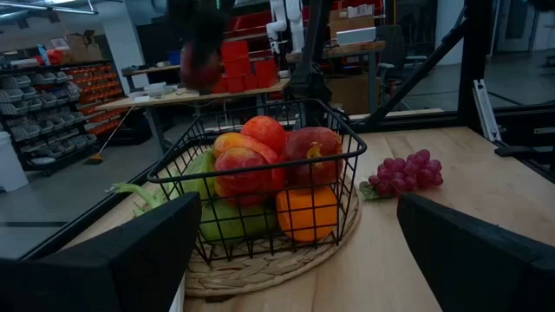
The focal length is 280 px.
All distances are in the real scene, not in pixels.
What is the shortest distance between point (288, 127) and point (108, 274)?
2.556ft

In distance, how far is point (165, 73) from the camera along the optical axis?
5.014 m

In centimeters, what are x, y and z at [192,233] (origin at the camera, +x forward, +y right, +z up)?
(9.8, -3.0, -2.6)

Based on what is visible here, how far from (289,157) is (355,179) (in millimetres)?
225

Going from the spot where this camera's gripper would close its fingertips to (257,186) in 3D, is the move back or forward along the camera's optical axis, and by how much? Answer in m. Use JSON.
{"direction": "forward", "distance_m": 0.191}

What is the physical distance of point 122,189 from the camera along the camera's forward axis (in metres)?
0.465

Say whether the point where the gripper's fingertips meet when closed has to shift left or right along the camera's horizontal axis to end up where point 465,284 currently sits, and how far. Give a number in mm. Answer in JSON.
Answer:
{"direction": "right", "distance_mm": 40}

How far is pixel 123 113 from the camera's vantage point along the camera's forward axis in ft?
16.459

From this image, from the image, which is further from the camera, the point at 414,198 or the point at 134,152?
the point at 134,152

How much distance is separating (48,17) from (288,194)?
630.6 centimetres

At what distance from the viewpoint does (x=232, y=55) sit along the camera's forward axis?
7.503ft

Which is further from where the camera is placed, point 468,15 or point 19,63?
point 19,63

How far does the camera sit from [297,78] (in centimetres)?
70.7

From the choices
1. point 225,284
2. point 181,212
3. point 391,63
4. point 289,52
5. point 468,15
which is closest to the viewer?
point 181,212

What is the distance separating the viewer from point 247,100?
112.70 inches

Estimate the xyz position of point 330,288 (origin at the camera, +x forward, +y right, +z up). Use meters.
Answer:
(0.297, 0.055, -0.138)

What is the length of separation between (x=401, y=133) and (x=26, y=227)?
3.288 meters

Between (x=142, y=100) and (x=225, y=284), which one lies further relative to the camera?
(x=142, y=100)

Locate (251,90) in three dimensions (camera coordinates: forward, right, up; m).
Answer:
(2.392, -0.241, 0.582)

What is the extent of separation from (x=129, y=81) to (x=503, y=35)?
7252 mm

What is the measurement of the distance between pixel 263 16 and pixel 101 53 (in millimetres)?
3100

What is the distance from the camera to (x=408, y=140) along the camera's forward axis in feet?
2.130

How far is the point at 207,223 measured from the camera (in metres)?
0.313

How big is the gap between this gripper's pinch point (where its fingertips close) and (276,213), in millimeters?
234

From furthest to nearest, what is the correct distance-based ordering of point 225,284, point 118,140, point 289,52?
point 118,140 → point 289,52 → point 225,284

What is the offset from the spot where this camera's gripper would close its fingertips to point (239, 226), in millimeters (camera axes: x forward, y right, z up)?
(213, -56, -59)

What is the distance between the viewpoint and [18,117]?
3581 millimetres
